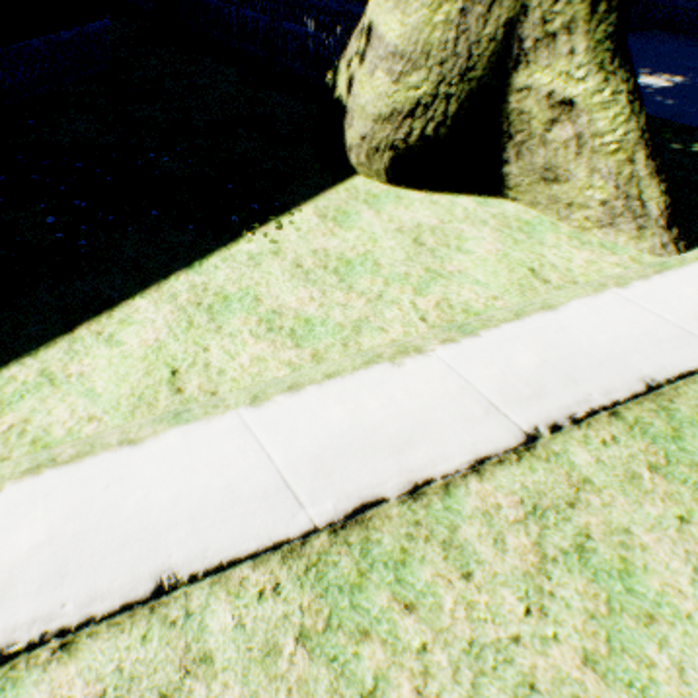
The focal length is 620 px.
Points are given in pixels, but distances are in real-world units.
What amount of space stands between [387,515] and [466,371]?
5.51 feet

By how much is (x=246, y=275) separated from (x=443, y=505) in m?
3.33

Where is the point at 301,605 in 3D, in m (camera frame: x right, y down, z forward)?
(-0.28, 1.37, 3.51)

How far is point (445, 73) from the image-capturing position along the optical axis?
7.77 meters

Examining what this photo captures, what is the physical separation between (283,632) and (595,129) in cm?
650

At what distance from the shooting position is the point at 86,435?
14.5ft

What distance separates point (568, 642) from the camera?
3546mm

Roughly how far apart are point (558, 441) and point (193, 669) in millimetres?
2886

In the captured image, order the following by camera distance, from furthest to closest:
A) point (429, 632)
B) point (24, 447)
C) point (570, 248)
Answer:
point (570, 248)
point (24, 447)
point (429, 632)

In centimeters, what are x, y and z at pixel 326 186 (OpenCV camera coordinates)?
(-34, -229, 858)

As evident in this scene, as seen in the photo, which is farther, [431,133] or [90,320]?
[431,133]

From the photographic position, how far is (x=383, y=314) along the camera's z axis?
606 centimetres

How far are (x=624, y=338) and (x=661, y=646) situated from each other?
291 centimetres

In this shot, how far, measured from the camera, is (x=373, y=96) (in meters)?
8.32

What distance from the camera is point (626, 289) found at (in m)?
6.59

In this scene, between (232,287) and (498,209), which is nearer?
(232,287)

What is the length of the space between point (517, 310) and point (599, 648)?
3184mm

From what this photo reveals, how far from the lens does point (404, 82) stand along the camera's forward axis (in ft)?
26.1

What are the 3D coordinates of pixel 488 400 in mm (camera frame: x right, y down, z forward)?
(1026, 370, 5037)

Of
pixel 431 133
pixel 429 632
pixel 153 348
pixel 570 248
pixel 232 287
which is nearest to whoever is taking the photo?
pixel 429 632

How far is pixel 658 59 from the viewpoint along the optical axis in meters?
16.5

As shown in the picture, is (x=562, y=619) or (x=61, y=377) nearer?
(x=562, y=619)

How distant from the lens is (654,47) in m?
17.7
